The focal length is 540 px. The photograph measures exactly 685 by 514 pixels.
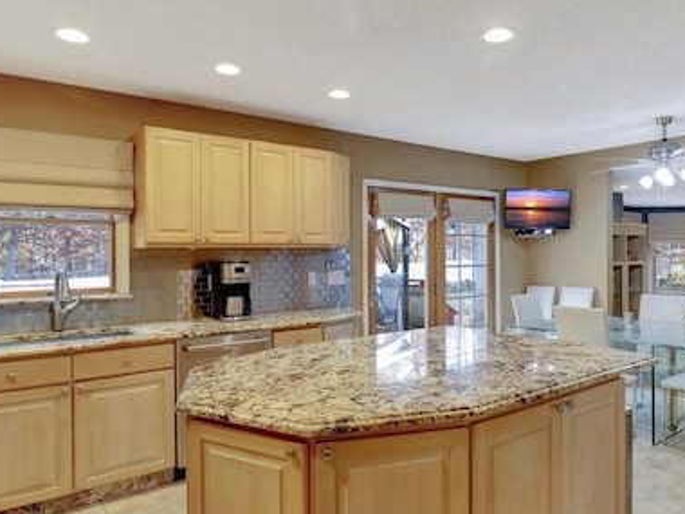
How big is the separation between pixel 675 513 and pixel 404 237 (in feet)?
10.4

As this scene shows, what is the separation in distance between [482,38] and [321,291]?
2.54 metres

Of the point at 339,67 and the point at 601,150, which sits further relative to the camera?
the point at 601,150

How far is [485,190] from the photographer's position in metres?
5.66

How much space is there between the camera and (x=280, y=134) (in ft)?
14.3

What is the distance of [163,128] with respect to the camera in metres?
3.64

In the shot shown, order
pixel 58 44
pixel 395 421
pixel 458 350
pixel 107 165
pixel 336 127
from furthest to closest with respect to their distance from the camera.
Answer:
pixel 336 127, pixel 107 165, pixel 58 44, pixel 458 350, pixel 395 421

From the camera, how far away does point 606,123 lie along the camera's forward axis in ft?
13.6

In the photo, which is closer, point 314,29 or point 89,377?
point 314,29

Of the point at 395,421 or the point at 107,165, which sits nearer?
the point at 395,421

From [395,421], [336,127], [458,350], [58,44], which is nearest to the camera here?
[395,421]

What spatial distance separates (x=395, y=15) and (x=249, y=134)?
2056mm

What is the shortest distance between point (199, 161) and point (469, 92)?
1835 mm

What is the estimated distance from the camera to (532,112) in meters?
3.89

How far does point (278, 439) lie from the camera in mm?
1548

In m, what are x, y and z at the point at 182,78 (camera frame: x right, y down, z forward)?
(-0.94, -1.08, 3.39)

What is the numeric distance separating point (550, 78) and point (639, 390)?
3073 millimetres

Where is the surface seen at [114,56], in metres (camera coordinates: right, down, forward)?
(-1.20, -1.07, 3.05)

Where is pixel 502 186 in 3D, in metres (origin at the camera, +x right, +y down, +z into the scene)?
(1.79, -0.78, 5.80)

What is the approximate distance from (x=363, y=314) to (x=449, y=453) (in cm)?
318

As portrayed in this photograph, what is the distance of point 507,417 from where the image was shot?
1683 millimetres

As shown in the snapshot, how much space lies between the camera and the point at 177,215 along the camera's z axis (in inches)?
142

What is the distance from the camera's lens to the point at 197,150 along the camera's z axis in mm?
3656
